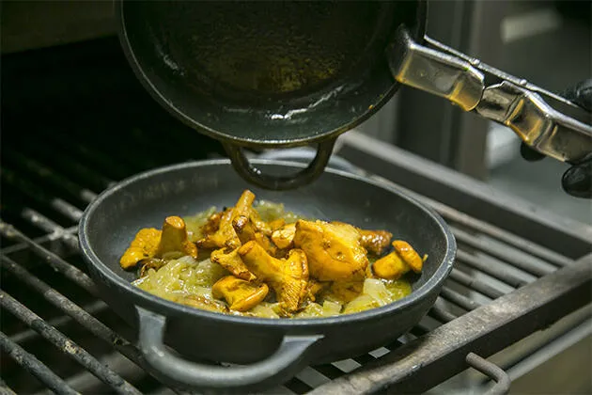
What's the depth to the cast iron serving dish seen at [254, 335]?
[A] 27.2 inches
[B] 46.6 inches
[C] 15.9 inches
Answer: A
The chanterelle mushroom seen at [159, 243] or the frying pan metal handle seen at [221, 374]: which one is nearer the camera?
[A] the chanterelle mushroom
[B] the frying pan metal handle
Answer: B
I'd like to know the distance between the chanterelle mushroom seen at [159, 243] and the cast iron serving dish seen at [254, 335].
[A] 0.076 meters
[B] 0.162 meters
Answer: B
